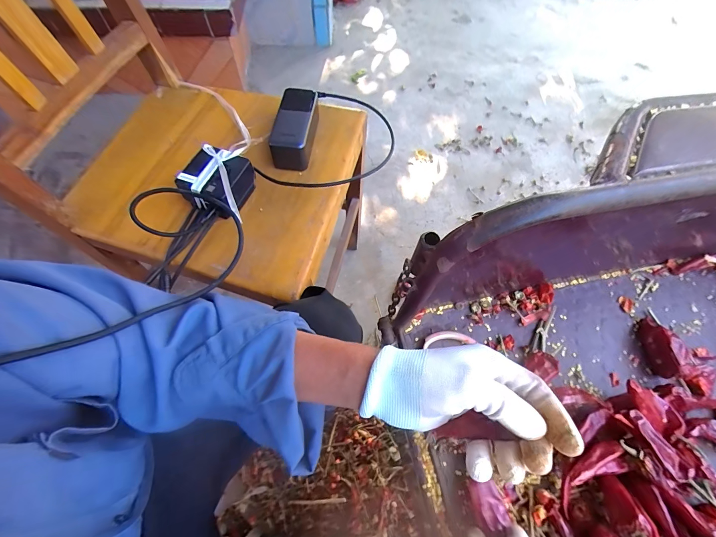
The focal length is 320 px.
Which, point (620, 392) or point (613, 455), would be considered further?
point (620, 392)

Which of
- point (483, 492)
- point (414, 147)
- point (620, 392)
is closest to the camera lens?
point (483, 492)

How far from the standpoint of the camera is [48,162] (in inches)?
40.71

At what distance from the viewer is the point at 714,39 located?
147.7 centimetres

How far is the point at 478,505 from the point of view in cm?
29.9

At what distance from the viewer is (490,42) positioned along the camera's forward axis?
1.40 meters

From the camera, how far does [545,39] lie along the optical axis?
4.599ft

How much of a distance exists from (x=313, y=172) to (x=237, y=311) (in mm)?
280

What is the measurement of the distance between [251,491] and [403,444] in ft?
1.05

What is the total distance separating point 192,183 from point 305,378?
1.023 feet

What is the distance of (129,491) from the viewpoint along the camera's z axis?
0.957 ft

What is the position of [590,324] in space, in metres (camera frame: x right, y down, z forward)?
(0.303, 0.072, 0.415)

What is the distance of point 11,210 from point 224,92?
3.028ft

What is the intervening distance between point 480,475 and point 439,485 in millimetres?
131

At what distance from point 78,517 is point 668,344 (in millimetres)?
598

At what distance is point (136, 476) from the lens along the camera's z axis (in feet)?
0.99

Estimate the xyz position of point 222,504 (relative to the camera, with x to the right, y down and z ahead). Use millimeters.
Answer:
(-274, 474, 641)

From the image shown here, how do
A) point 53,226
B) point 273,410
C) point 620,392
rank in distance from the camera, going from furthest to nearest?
point 53,226
point 620,392
point 273,410

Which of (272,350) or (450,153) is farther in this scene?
(450,153)

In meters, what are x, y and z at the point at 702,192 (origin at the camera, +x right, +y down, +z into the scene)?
(0.253, -0.056, 0.233)

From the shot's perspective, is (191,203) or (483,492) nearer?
(483,492)

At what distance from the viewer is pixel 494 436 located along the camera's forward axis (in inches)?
9.71

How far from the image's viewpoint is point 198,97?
1.870 feet
